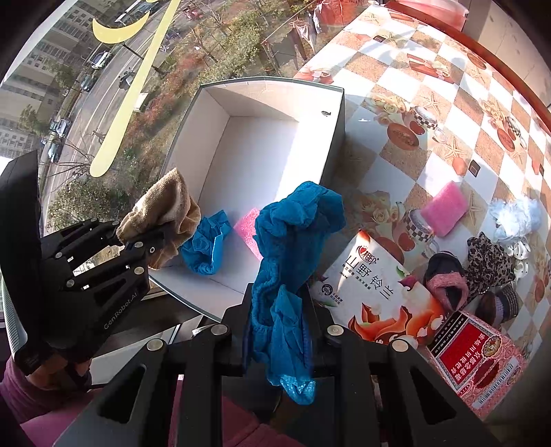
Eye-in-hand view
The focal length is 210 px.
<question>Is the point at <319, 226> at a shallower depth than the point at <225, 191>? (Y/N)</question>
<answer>Y</answer>
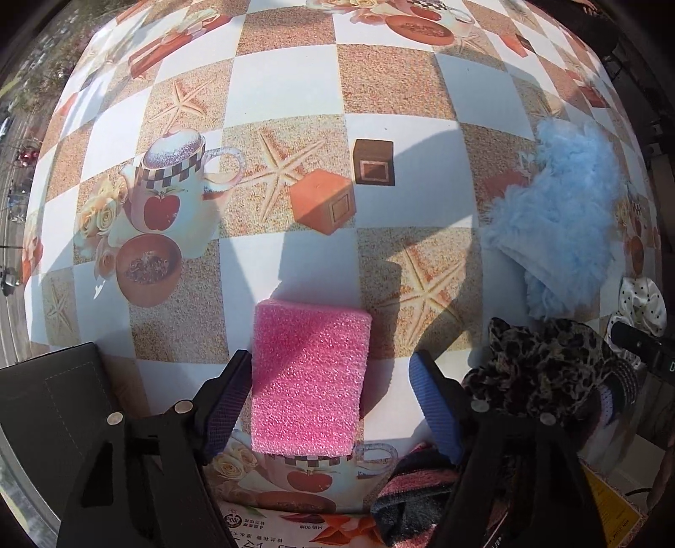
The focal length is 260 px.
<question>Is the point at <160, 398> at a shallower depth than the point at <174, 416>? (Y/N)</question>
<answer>N</answer>
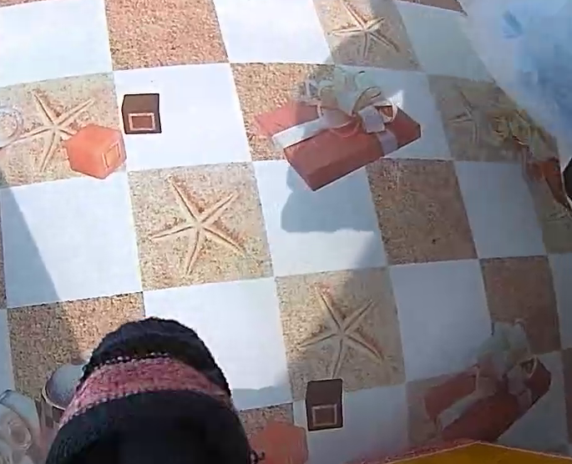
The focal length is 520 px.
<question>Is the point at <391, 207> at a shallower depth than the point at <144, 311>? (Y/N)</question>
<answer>N</answer>
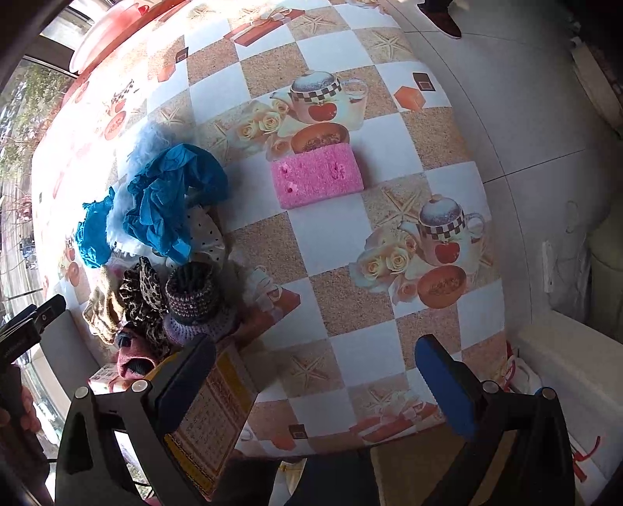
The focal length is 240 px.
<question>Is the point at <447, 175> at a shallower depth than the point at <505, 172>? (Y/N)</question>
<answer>Y</answer>
